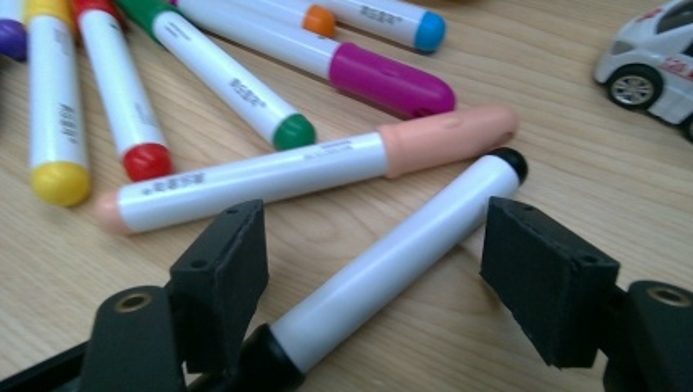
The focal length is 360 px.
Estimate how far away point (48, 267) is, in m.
0.109
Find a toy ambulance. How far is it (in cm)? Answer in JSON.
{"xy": [643, 69], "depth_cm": 12.1}
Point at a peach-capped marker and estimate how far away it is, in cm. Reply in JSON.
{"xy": [414, 144], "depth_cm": 11.0}
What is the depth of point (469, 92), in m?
0.140
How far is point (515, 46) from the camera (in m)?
0.152
